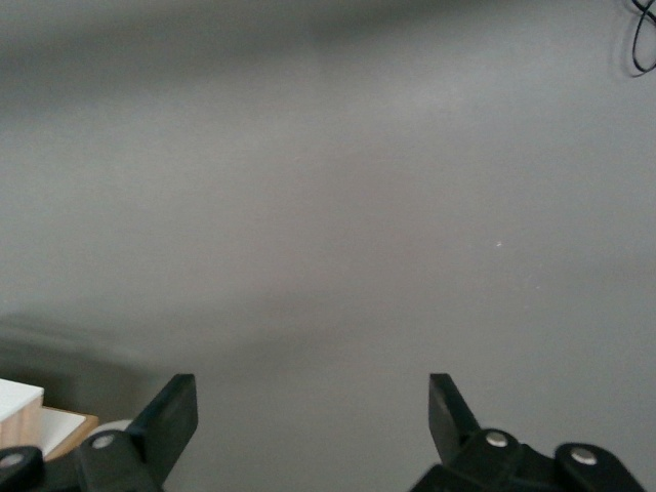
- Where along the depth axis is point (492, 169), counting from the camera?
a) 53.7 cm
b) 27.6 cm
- a)
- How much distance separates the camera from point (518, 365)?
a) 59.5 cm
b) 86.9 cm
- a)
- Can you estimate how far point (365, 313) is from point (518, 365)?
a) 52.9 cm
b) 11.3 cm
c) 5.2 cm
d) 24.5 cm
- d)
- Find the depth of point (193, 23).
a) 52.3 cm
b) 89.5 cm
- a)
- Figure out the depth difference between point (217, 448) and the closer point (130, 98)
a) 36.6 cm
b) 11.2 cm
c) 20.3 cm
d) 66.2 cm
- b)
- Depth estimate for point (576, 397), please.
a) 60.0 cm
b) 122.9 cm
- a)
